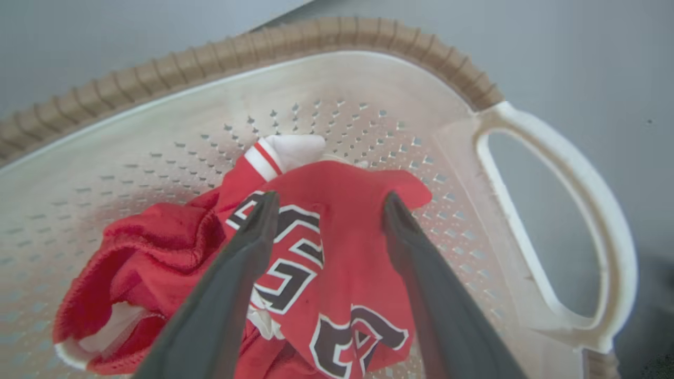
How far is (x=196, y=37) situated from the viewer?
0.191 metres

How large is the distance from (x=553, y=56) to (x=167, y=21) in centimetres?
40.2

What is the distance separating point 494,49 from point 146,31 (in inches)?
13.33

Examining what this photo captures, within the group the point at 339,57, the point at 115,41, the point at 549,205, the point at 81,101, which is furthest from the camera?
the point at 549,205

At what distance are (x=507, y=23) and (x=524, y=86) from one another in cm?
7.8

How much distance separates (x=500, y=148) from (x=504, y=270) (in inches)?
6.92

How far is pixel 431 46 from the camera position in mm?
117

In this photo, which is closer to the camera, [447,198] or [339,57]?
[339,57]

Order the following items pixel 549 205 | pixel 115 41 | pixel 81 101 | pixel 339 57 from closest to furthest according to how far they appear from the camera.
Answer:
1. pixel 81 101
2. pixel 339 57
3. pixel 115 41
4. pixel 549 205

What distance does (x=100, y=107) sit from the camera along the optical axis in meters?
0.095

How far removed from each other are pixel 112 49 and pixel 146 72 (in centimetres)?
11.1

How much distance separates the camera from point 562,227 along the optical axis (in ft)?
0.970

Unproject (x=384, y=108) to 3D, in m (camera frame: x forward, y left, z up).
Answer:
(0.161, -0.030, 0.046)

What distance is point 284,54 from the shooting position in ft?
0.355

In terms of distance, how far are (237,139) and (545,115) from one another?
34.2 cm

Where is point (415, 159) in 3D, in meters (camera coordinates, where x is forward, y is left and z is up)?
(0.190, -0.059, 0.017)

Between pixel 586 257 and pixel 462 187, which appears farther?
pixel 586 257

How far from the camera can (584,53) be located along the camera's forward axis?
0.310 metres

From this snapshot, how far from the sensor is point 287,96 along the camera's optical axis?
13.4 centimetres

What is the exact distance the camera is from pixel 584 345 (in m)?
0.122

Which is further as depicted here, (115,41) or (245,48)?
(115,41)

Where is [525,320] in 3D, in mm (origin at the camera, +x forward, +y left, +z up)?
(152, -115, -83)

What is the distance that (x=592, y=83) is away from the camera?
31.0 cm
